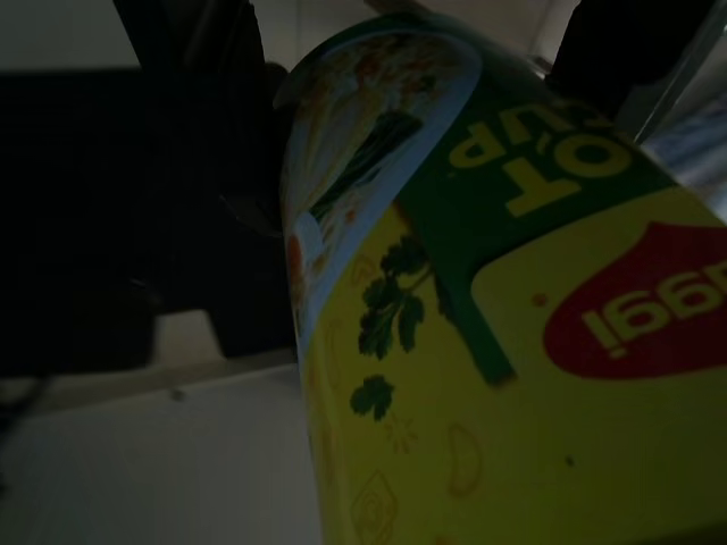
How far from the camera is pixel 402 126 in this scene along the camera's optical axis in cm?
6.6

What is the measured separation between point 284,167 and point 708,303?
0.220 ft

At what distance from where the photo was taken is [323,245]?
69 millimetres

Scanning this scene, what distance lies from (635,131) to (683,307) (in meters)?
0.040

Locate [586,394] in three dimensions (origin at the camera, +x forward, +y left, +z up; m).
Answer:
(0.045, -0.023, -0.011)

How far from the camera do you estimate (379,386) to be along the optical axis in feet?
0.187

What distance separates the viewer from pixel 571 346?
0.155 feet

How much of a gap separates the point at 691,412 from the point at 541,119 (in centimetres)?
4.1

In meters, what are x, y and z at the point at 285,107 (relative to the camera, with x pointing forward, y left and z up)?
(0.087, 0.015, 0.034)

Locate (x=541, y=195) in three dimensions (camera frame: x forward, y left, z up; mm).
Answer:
(56, -22, 11)

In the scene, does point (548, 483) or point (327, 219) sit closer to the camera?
point (548, 483)

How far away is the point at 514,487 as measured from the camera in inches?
1.78

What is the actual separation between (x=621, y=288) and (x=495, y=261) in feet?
0.045

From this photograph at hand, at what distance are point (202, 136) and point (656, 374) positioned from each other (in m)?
0.069

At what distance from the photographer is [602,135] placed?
60 mm

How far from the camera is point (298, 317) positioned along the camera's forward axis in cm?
7.1

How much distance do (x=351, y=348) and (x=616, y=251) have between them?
0.035m

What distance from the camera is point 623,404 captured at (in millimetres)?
44

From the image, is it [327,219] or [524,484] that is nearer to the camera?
[524,484]

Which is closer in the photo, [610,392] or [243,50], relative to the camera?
[610,392]

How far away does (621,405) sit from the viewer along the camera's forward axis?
44 millimetres
